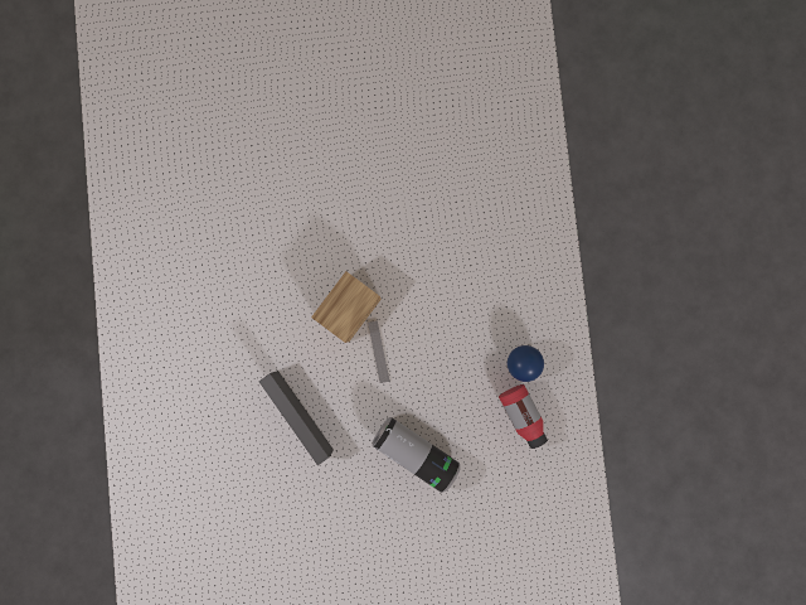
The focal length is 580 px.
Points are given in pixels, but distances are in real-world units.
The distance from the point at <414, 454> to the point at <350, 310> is 9.3in.
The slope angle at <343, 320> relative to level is 0°.
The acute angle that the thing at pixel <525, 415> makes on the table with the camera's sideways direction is 63°.
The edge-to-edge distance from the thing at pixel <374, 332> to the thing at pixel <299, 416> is 4.7in.
